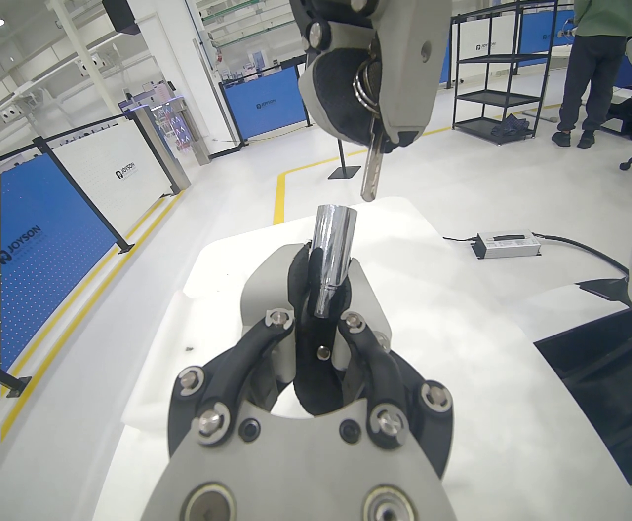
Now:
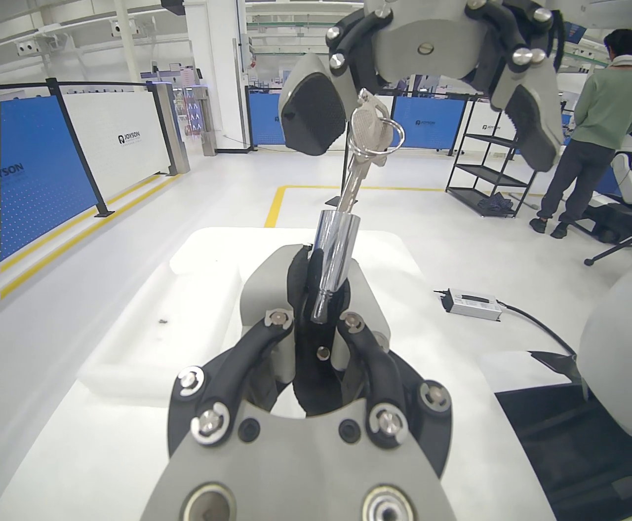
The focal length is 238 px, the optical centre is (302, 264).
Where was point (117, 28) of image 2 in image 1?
[84, 67]
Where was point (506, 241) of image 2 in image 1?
[531, 165]
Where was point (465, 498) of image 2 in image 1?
[520, 471]
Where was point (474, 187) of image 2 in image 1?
[482, 116]
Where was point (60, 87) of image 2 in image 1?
[49, 142]
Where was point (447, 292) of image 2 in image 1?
[477, 238]
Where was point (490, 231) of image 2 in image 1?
[510, 159]
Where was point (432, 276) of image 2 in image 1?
[456, 226]
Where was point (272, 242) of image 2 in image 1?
[274, 242]
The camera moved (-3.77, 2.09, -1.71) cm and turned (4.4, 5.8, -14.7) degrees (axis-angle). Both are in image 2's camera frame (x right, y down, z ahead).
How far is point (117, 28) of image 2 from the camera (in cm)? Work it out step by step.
Match in image 1: (84, 67)
Lens distortion: too large to triangulate
Estimated depth ≈ 377.8 cm
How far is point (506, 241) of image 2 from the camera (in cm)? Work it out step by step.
Match in image 1: (531, 165)
Lens distortion: too large to triangulate
Estimated depth ≈ 193.6 cm
